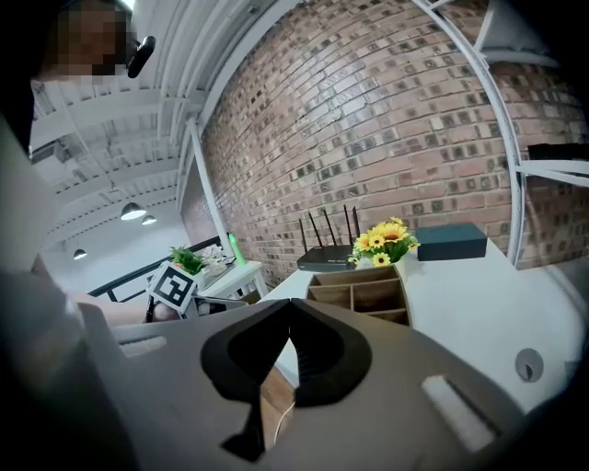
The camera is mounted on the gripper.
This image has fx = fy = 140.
Between the surface at 363,175 and the surface at 223,198, the distance is 1.43 m.
The direct distance between the surface at 211,123 and the surface at 189,146 works out to 0.95 m.
From the camera's viewpoint, the farther of the surface at 363,175 and the surface at 189,146 is the surface at 189,146.
The z-distance from the camera to the surface at 170,170 is 2.19 m.
The surface at 317,287 sits 0.28 m from the camera.
The straight-line distance between the surface at 170,170 and the surface at 317,287 is 3.50 m.
